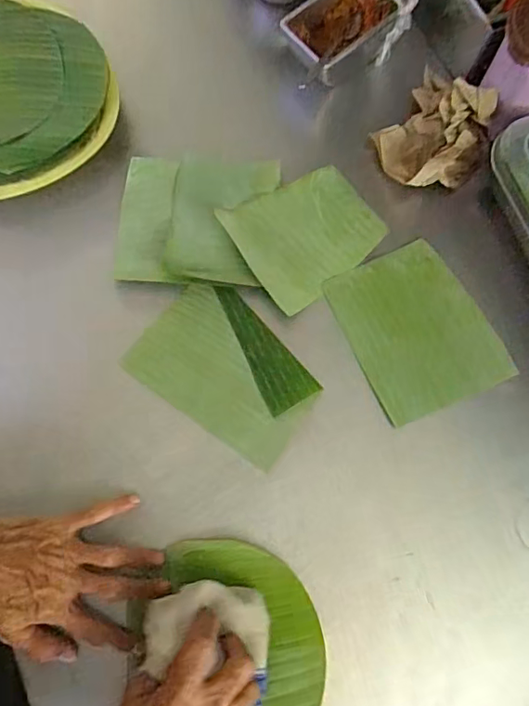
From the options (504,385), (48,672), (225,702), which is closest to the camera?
(225,702)

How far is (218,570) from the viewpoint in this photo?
482mm

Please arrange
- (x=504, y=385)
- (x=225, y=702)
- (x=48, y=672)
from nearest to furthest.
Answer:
(x=225, y=702), (x=48, y=672), (x=504, y=385)

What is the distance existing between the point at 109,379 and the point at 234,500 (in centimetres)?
17.2

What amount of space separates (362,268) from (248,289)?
0.411 feet

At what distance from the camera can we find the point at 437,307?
0.561 m

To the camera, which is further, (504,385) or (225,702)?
(504,385)

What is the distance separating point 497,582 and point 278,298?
34.3cm

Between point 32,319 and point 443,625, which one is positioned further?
point 32,319

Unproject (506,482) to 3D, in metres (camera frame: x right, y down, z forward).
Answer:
(0.234, 0.125, 0.511)

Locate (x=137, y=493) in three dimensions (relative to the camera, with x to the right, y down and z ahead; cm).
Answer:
(-12.0, 13.3, 50.1)

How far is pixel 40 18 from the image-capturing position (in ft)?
1.893

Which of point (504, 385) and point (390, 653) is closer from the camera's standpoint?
point (390, 653)

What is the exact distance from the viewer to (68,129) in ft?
1.815

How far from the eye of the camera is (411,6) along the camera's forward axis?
0.557m

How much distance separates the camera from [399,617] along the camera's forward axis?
19.06 inches

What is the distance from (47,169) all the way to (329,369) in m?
0.352

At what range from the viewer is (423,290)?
0.563 metres

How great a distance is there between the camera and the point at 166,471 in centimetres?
51.1

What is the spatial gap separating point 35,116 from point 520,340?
558 mm

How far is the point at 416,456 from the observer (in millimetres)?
527

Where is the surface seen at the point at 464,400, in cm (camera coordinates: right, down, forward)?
(20.3, 4.9, 53.8)

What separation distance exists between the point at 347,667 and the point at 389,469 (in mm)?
180
